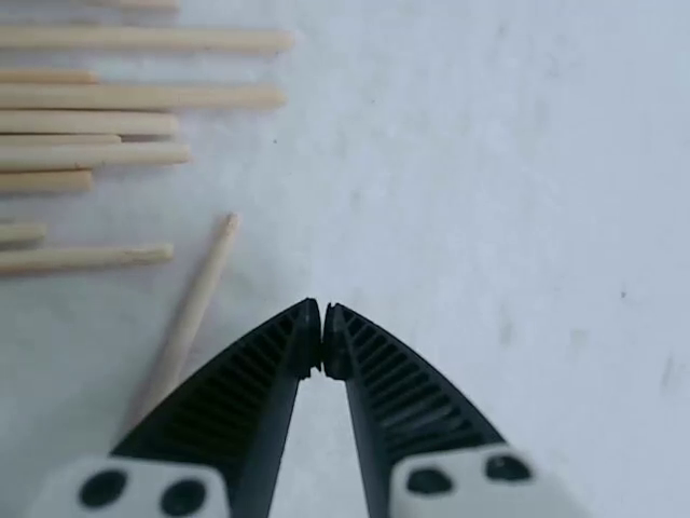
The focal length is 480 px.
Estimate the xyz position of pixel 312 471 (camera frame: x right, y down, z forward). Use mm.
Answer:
(-14, 71, 164)

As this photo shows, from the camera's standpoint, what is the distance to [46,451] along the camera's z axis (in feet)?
0.44

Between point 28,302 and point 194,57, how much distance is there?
8.6 cm

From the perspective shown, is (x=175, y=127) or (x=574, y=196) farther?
(x=574, y=196)

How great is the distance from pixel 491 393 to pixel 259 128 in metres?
0.13

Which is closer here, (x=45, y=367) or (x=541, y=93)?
(x=45, y=367)

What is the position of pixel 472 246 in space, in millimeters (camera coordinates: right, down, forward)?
(46, -5, 190)

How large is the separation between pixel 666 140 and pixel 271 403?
0.22 meters

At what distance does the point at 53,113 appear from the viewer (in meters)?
0.13

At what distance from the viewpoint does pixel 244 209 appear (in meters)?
0.16

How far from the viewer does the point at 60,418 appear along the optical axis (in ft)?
0.45

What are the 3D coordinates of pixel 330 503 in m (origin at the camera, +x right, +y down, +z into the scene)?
(-0.008, 0.083, 0.166)

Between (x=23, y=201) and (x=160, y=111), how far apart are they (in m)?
0.04

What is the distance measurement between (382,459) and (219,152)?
10.8 cm

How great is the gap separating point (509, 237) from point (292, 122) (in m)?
0.10

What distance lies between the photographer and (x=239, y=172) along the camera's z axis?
0.512ft

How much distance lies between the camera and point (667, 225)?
230mm

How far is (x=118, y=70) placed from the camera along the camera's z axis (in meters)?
0.14

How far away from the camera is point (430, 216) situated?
0.18 metres

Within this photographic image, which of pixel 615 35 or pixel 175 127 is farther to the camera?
pixel 615 35

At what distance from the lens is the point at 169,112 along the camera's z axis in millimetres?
147
